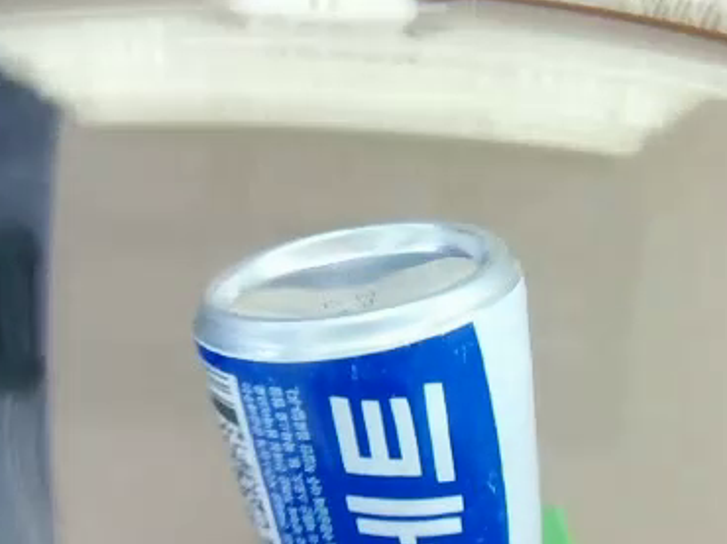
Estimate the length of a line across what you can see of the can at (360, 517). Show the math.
Physical size ≈ 4.7 cm
Edge pixels: (256, 533), (536, 491)
Apparent size = √((536 − 256)² + (533 − 491)²) = 283 px
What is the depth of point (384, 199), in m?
0.468
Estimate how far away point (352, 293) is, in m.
0.103
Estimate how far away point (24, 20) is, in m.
0.268
